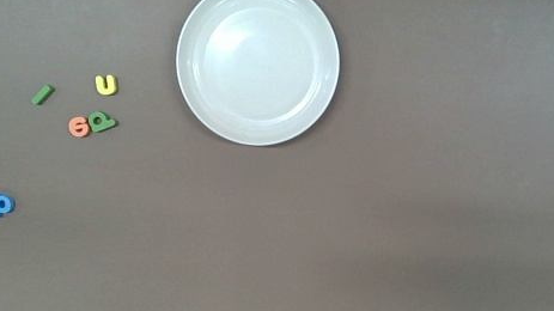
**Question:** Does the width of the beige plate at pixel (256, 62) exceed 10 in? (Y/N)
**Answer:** N

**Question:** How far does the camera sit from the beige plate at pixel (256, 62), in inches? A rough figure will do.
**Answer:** It's 23 in away.

